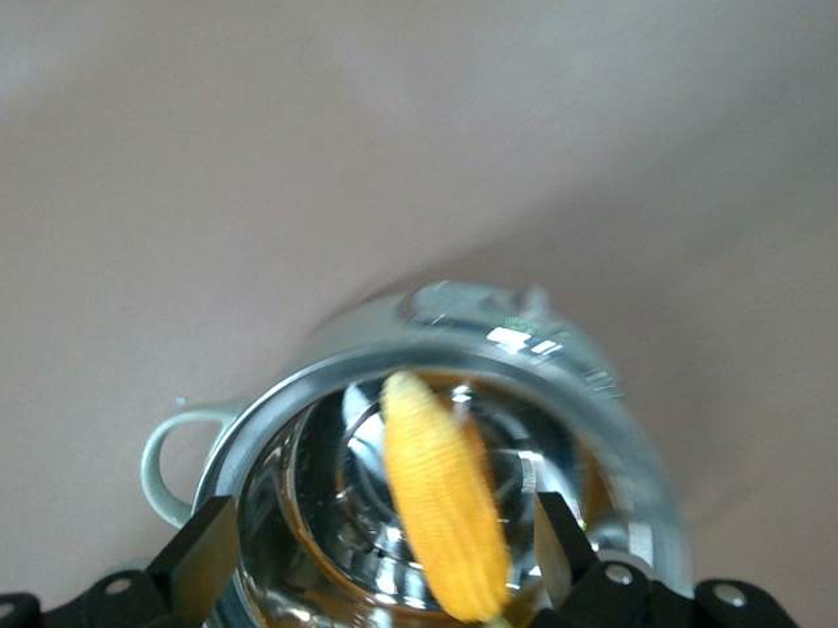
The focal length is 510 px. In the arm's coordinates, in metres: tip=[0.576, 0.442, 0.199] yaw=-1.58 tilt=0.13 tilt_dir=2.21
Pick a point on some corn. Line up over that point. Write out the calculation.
Corn: pixel (445, 503)
Going straight down, the gripper lands at: (418, 400)
Offset right in the image: about 0.014 m
Offset up in the image: about -0.057 m
Image right, in the arm's axes = (cos(yaw), sin(yaw)) = (cos(-1.58), sin(-1.58)) = (-0.009, -1.000)
Image up, in the arm's axes = (-sin(yaw), cos(yaw)) = (1.000, -0.009)
Move = offset right * image right + offset up * image up = 0.014 * (-0.009, -1.000) + (-0.057) * (1.000, -0.009) = (-0.057, -0.013) m
Target = tip + move = (0.576, 0.442) + (-0.057, -0.013) = (0.519, 0.429) m
Distance to move = sqrt((-0.057)^2 + (-0.013)^2) = 0.058 m
Lined up before the move (within 0.02 m)? 0.058 >= 0.02, so no
